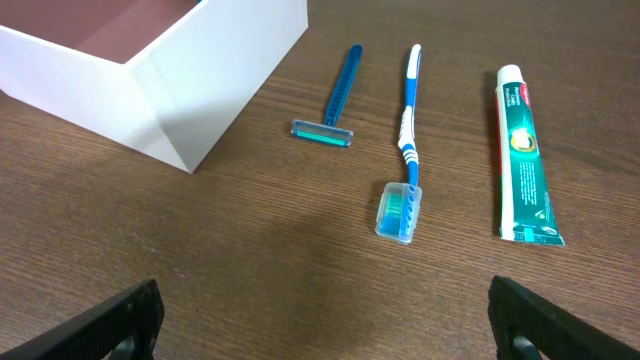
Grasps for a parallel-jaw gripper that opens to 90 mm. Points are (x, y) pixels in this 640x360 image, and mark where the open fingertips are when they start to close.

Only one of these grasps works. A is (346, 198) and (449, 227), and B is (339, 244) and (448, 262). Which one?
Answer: A

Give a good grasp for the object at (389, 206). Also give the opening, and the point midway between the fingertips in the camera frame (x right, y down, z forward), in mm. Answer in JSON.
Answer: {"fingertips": [[361, 204], [432, 224]], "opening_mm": 45, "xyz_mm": [50, 22, 206]}

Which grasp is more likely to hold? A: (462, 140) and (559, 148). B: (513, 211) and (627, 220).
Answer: A

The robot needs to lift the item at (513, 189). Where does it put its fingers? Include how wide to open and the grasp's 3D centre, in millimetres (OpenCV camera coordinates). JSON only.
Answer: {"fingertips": [[479, 146], [542, 150]], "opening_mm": 43, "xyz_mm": [137, -21, 228]}

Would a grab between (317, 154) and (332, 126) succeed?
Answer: Yes

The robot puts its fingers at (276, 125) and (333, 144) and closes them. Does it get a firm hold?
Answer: No

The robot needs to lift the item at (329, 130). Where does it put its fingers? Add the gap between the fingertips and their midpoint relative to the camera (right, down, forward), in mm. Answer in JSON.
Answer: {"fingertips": [[273, 130], [371, 144]], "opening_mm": 74, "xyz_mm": [3, -31, 240]}

